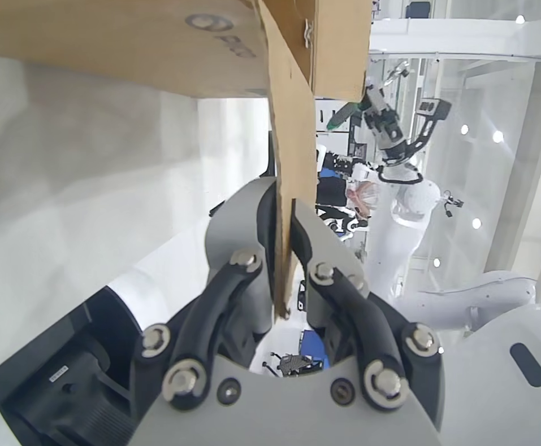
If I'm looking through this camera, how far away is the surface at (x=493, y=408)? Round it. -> The depth is 32 centimeters.
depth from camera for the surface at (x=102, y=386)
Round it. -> Depth: 66 centimeters.
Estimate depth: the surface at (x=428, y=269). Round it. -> Looks like 625 centimeters.
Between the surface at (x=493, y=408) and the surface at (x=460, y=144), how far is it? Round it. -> About 707 centimeters.
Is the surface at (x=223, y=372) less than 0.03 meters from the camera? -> No
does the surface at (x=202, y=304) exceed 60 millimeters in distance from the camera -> Yes
